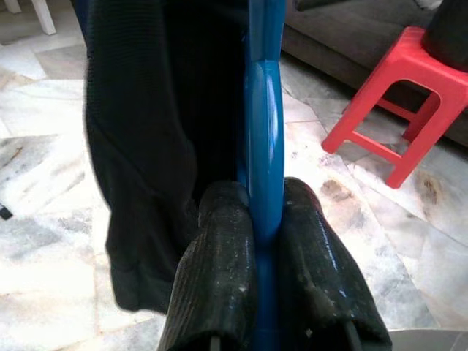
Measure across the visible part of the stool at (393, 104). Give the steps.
True size ≈ 30.2 cm
Edge pixels: (365, 82), (438, 139)
Size in pixels = √((438 − 365)² + (139 − 82)²) = 93 px
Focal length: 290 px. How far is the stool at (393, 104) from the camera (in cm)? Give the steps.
Depth = focal length × true size / size in pixels = 290 × 30.2 / 93 = 94.2 cm
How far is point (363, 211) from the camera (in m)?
1.040
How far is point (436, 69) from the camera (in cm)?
85.9
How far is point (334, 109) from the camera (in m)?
1.356
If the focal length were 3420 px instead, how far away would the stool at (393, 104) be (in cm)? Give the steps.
Depth = focal length × true size / size in pixels = 3420 × 30.2 / 93 = 1110.6 cm
